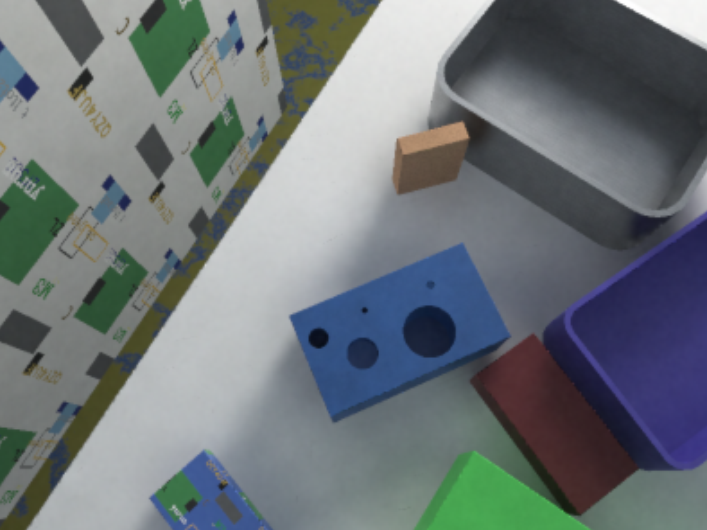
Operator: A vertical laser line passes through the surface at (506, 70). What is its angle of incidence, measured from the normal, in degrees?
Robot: 0
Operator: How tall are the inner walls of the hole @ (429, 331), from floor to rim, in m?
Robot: 0.036
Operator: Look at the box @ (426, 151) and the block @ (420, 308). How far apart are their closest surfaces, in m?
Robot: 0.072
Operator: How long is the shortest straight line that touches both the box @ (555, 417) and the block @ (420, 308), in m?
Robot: 0.006
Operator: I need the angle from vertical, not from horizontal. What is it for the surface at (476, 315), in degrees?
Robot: 90
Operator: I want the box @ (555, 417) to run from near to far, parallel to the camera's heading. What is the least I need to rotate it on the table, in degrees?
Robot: 33
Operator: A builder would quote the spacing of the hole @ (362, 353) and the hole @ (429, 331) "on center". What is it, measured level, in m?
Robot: 0.050
